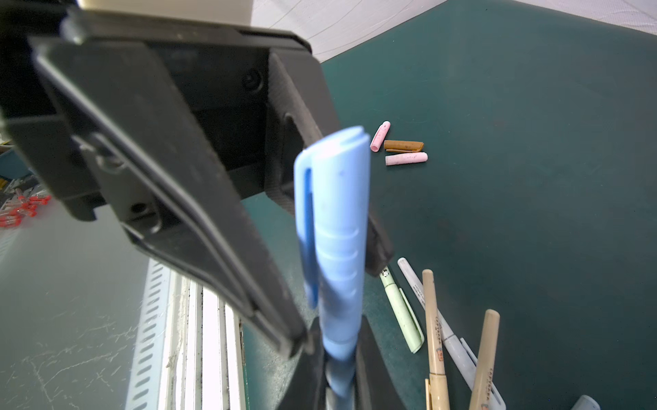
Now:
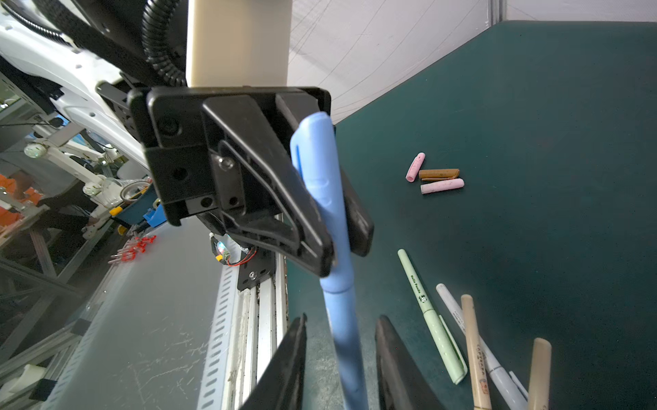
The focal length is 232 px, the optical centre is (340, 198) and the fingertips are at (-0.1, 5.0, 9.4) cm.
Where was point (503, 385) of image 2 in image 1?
[455, 352]
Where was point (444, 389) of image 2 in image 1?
[402, 357]
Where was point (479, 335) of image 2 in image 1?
[437, 308]
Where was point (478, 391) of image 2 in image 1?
[434, 359]
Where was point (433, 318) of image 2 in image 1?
[394, 292]
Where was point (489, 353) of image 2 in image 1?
[444, 323]
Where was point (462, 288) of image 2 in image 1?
[420, 261]
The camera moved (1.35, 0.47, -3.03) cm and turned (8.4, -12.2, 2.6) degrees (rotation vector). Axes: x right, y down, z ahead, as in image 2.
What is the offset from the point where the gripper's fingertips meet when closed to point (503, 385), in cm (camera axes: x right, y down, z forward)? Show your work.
In image 1: (455, 352)
Lens distortion: small
With the camera's turn undone = (455, 352) rotated by (-8.4, 12.2, -2.6) degrees = (558, 430)
Parallax in x = 558 − 503 = 55 px
Pixels from centre = 558 − 340 = 218 px
Depth = (focal length × move right − pixels from centre × move ahead) / parallax = (232 × 1.35 − 218 × (-3.03)) / 55 = (313.2 − (-660.54)) / 55 = 973.74 / 55 = 17.7 cm
Right of the camera ≈ 12.5 cm
Down from the camera ≈ 13.6 cm
Offset = (right, down, depth) − fingertips = (12.5, 13.6, 17.7) − (-0.1, 5.0, 9.4) = (12.6, 8.6, 8.3) cm
Between the fingers? no
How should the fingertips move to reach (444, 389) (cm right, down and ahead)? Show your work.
In image 1: (402, 357)
Lens distortion: small
With the camera's turn undone = (402, 357) rotated by (-8.4, 12.2, -2.6) degrees = (482, 428)
Parallax in y = 428 − 389 = 39 px
Pixels from centre = 428 − 198 = 230 px
Depth = (focal length × move down − pixels from centre × move ahead) / parallax = (232 × 0.47 − 230 × (-3.03)) / 39 = (109.04 − (-696.9)) / 39 = 805.94 / 39 = 20.7 cm
Right of the camera ≈ 9.3 cm
Down from the camera ≈ 16.1 cm
Offset = (right, down, depth) − fingertips = (9.3, 16.1, 20.7) − (-0.1, 5.0, 9.4) = (9.4, 11.1, 11.3) cm
Between the fingers? no
